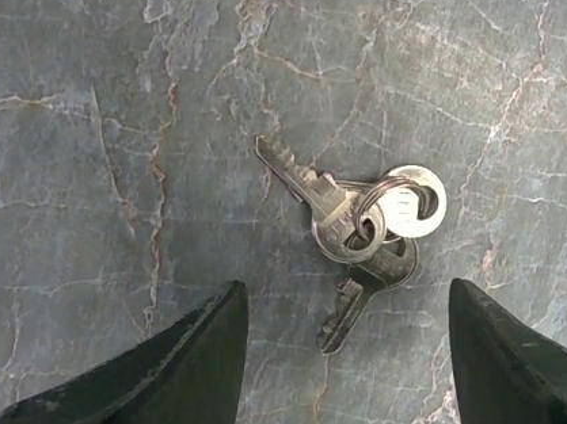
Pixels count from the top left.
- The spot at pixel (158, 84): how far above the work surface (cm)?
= 0.0
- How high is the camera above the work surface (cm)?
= 14.7
